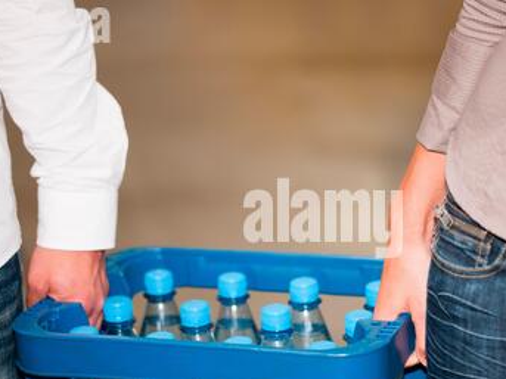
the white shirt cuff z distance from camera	1.5 meters
